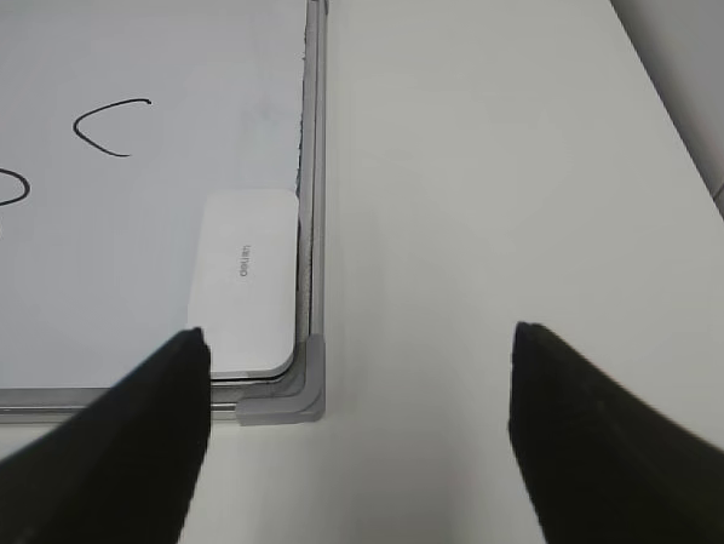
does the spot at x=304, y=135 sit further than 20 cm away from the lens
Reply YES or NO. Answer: YES
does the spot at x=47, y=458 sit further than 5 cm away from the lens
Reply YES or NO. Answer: YES
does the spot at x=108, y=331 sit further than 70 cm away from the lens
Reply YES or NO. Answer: NO
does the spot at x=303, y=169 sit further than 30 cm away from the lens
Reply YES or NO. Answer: YES
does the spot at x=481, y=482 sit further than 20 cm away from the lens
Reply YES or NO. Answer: YES
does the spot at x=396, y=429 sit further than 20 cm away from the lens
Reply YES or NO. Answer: YES
